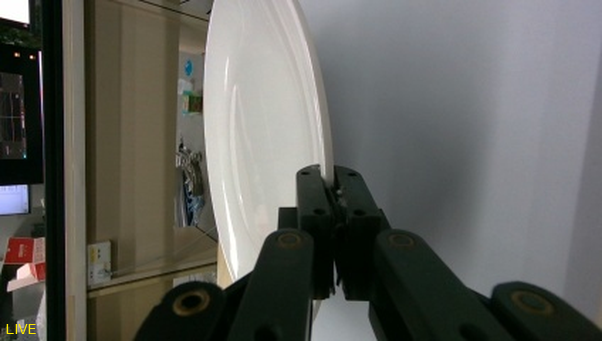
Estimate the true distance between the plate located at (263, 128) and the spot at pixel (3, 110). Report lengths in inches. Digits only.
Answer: 63.6
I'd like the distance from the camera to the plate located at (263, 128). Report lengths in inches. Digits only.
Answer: 8.0
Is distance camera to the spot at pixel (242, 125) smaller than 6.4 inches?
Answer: no
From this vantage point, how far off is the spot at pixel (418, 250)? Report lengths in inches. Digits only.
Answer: 2.6
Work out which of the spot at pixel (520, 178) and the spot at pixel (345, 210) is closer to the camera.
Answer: spot at pixel (345, 210)
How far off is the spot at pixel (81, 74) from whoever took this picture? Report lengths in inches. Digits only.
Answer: 42.5
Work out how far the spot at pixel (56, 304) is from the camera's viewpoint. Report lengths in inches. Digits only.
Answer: 32.4
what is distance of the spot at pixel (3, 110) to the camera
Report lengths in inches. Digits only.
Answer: 49.6
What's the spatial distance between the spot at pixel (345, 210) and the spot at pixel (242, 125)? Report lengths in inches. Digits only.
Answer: 6.1
